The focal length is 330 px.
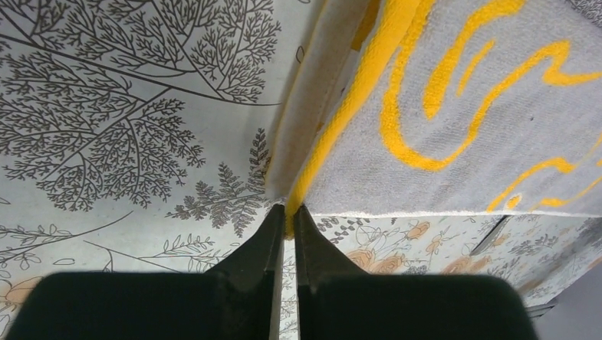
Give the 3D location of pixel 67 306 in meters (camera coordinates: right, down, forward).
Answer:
(-0.023, 0.014, 0.032)

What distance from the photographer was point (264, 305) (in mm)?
53

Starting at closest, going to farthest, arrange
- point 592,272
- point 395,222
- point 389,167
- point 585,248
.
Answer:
point 389,167, point 395,222, point 585,248, point 592,272

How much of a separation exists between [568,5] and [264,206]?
17.0 cm

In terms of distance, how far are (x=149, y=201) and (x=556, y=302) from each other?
0.87 meters

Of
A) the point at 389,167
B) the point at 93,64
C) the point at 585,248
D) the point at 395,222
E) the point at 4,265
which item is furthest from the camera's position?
the point at 585,248

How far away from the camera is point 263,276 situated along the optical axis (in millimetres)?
70

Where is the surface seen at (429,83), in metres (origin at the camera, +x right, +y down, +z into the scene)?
(0.056, -0.038, 0.142)

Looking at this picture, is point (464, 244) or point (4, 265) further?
point (464, 244)

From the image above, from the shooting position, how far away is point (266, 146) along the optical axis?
0.14 meters

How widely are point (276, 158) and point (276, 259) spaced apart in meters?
0.06

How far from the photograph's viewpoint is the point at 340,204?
0.17 m

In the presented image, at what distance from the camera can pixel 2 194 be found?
104 millimetres

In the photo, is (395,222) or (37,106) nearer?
(37,106)

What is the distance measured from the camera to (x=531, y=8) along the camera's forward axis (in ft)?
0.45

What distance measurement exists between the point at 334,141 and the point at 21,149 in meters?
0.11

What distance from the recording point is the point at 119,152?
0.11 metres

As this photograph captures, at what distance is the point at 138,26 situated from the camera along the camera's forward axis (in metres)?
0.09

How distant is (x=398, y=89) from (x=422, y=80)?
0.01 metres

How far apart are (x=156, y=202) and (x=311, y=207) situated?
2.85 inches

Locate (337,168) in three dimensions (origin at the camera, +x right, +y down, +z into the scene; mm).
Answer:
(17, -1, 153)

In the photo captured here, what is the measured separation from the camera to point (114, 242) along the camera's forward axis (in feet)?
0.44

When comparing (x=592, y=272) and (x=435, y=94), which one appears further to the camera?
(x=592, y=272)
